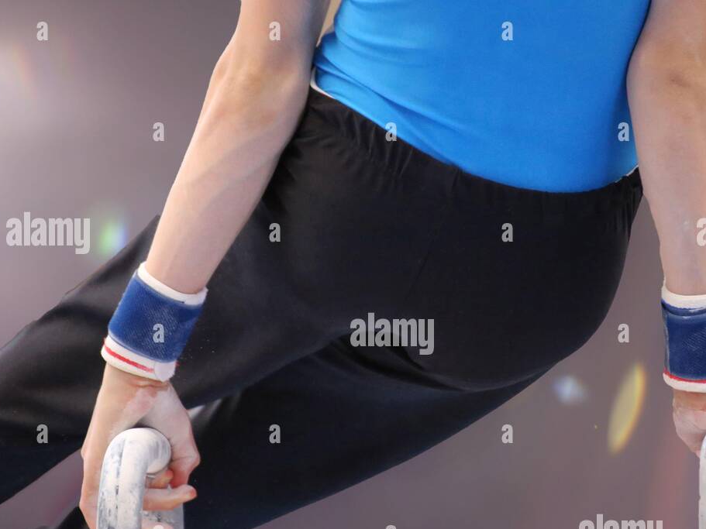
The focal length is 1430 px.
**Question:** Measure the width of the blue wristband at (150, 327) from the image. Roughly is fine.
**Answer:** roughly 71 millimetres

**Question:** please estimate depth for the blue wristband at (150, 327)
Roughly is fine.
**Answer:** roughly 1093 millimetres

